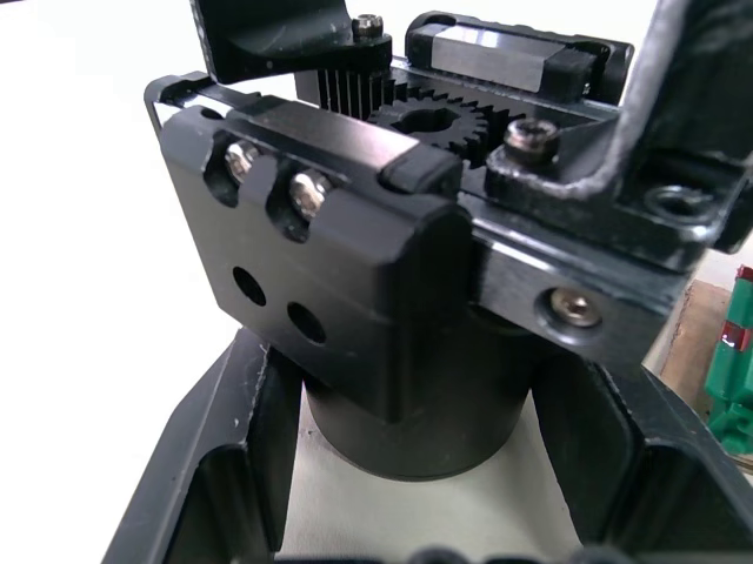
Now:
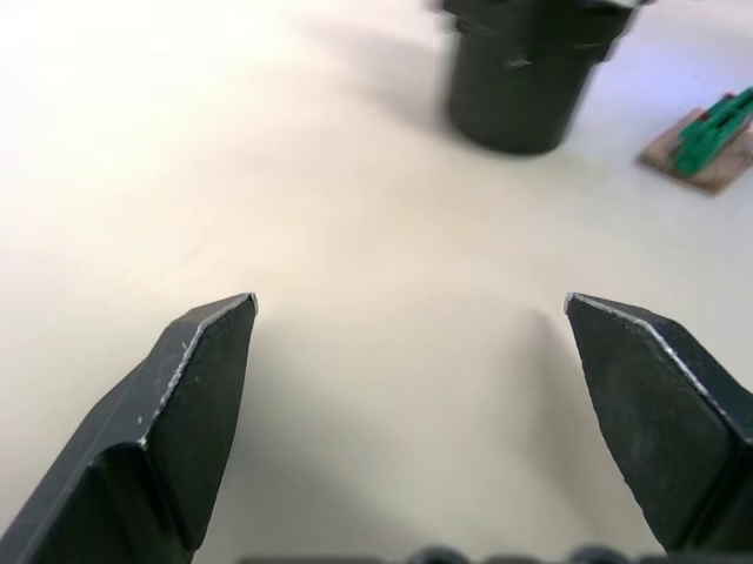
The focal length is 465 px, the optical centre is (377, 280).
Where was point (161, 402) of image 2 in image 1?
on the gripper
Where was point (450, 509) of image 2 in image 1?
out of view
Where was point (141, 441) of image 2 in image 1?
on the gripper
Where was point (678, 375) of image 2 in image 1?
on the gripper
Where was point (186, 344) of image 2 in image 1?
on the gripper
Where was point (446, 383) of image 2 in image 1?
out of view
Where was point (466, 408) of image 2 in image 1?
out of view
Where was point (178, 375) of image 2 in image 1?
on the gripper
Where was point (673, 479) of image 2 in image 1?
on the gripper
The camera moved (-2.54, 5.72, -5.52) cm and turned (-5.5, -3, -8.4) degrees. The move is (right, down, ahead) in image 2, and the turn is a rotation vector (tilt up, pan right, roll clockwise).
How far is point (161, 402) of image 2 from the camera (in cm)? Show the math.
Same point in image 1: it moves with the camera, so can't triangulate
Depth: about 6.1 cm
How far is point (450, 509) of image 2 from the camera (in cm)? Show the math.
Same point in image 1: out of view, so can't triangulate
Depth: about 8.5 cm
